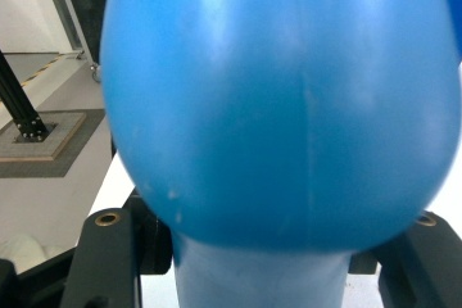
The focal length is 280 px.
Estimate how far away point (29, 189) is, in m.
1.222
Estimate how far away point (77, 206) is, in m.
1.130
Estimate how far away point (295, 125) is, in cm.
4.1
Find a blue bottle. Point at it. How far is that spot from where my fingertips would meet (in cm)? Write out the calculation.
Where the fingertips would meet: at (242, 170), depth ≈ 11.2 cm
Blue bottle: at (282, 128), depth ≈ 4.1 cm
Ahead = object depth − fingertip depth = 4.1 − 11.2 = -7.1 cm
Right of the fingertips ≈ 0.0 cm
Down from the fingertips ≈ -1.0 cm
Straight-line distance = √(ahead² + right² + down²) = √((-7.1)² + 0.0² + (-1.0)²) = 7.2 cm
